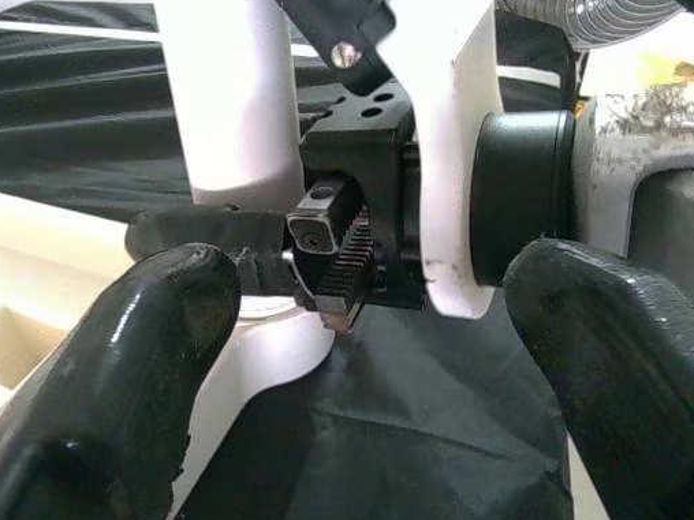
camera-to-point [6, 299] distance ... 8 inches
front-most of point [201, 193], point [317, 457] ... point [201, 193]
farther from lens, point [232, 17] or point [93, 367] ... point [232, 17]
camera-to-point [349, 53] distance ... 4 inches
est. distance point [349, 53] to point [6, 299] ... 7 inches
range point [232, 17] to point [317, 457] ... 6 inches
